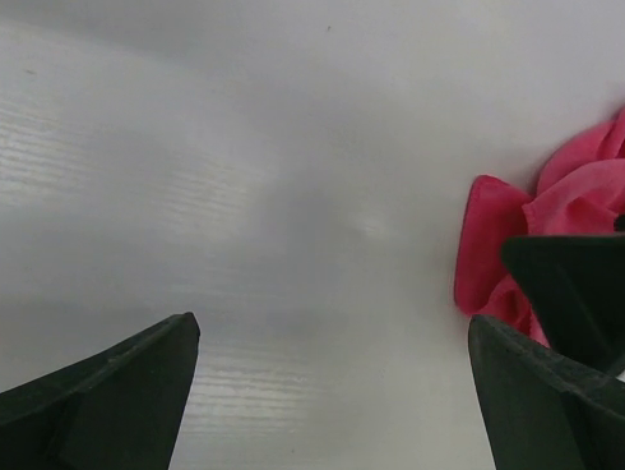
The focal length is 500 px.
**Question:** From where the camera sits, does the spot at pixel (x=429, y=359) lie nearer than the spot at pixel (x=616, y=363)? Answer yes or no.
**Answer:** no

**Question:** The spot at pixel (x=407, y=271) or the spot at pixel (x=191, y=162), which one's closer? Reply in plain English.
**Answer:** Comparing the spot at pixel (x=191, y=162) with the spot at pixel (x=407, y=271), the nearer to the camera is the spot at pixel (x=191, y=162).

**Question:** Tell me how much more distant the spot at pixel (x=375, y=431) is than the spot at pixel (x=44, y=95). Reply in plain English.
**Answer:** From the camera, the spot at pixel (x=375, y=431) is more distant than the spot at pixel (x=44, y=95) by 7.9 cm.

**Question:** From the camera's point of view, is the spot at pixel (x=591, y=165) more than 24 cm away? Answer yes or no.
**Answer:** yes

